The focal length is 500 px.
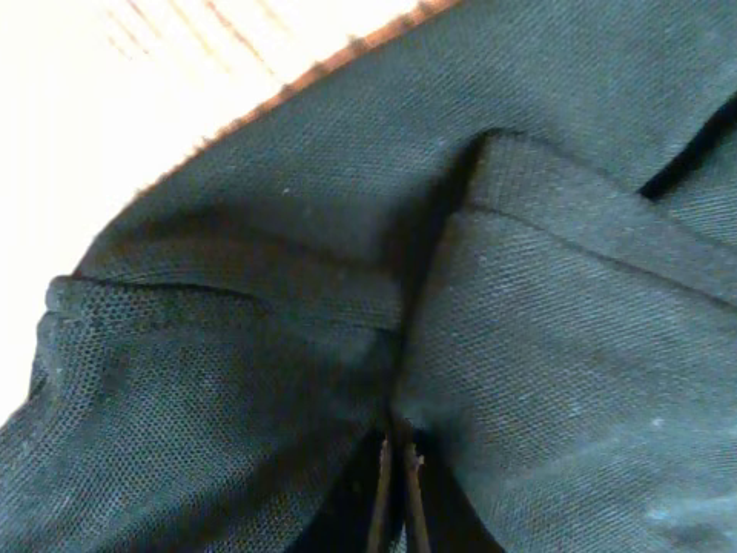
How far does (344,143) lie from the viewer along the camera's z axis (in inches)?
3.18

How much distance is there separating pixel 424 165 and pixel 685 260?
5.1 centimetres

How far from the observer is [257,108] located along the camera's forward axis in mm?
84

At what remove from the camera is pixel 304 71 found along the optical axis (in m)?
0.083

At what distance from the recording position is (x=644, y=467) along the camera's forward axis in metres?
0.091

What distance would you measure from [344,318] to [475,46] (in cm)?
4.8

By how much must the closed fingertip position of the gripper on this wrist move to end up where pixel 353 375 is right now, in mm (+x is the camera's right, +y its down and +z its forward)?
(-8, -16, -5)

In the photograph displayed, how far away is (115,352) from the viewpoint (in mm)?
81

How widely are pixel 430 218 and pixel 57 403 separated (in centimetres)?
6.7

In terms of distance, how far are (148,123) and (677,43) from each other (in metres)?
0.086

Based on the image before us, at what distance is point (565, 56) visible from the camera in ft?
0.247

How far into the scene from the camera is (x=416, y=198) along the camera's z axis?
0.281ft

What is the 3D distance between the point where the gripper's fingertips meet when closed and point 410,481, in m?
0.022

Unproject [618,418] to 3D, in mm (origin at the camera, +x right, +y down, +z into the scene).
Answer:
(45, 26, 87)

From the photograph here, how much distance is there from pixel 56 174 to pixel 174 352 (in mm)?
34

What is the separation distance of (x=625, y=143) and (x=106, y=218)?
0.089 meters

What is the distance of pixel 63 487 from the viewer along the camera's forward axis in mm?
84

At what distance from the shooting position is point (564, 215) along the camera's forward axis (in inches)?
3.20

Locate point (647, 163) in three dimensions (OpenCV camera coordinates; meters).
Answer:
(0.049, -0.020, 0.084)

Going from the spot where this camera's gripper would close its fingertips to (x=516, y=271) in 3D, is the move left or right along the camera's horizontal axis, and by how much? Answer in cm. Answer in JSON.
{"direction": "right", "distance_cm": 1.9}

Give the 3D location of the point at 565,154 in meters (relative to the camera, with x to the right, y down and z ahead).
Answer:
(0.033, -0.020, 0.081)
